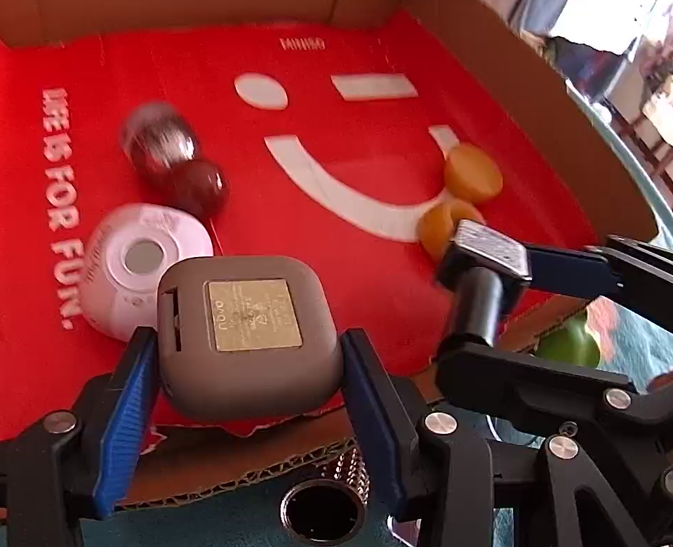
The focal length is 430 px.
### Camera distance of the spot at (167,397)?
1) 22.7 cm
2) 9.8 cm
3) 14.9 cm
2) 9.8 cm

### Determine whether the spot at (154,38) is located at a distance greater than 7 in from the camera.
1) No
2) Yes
2) Yes

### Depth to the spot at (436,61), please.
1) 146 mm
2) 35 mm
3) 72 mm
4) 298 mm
4) 298 mm

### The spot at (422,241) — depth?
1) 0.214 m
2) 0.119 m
1) 0.214 m

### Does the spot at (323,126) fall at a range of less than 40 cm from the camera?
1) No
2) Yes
2) Yes

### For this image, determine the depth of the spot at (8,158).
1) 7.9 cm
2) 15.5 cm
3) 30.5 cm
2) 15.5 cm

